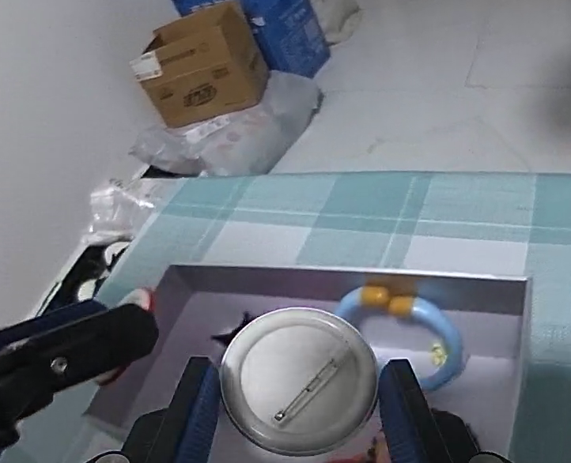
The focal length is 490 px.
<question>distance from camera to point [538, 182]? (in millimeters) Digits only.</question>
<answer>273</answer>
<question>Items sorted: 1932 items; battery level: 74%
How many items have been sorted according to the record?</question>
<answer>According to the record, 1932 items have been sorted.</answer>
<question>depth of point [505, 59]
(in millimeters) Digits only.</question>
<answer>1109</answer>
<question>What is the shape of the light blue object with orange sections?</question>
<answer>It is shaped like a ring.</answer>
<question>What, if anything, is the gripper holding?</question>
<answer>The gripper is holding a round, silver-coloured metallic object with a pin on its face.</answer>
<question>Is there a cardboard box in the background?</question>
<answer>Yes, a brown cardboard box is visible in the background.</answer>
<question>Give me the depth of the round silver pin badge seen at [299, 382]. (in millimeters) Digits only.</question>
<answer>124</answer>
